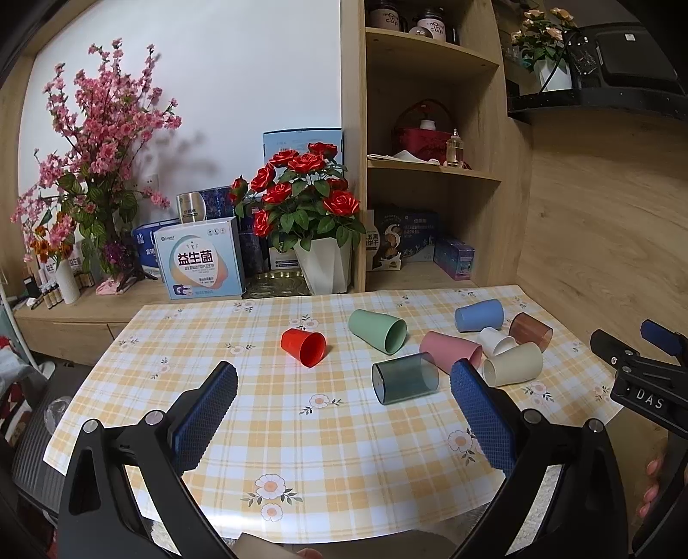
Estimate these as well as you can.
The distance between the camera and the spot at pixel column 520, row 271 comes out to 74.3 cm.
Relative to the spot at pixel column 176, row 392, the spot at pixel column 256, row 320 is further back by 23.1 cm.
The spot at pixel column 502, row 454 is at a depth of 6.0 cm.
